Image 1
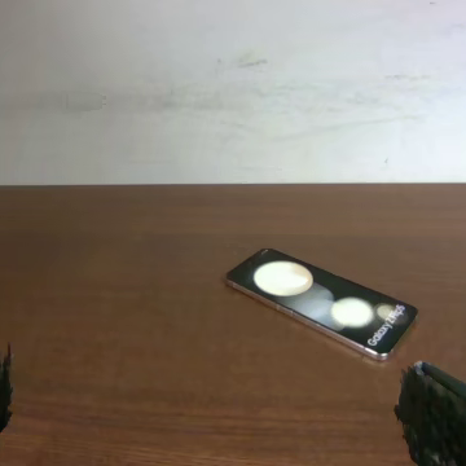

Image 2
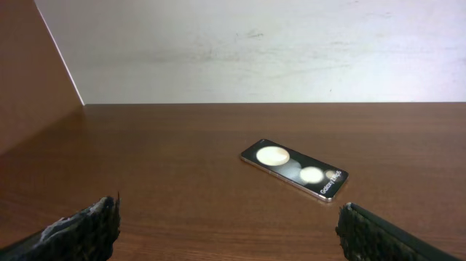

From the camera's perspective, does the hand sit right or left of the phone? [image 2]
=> left
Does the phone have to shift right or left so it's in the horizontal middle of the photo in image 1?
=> left
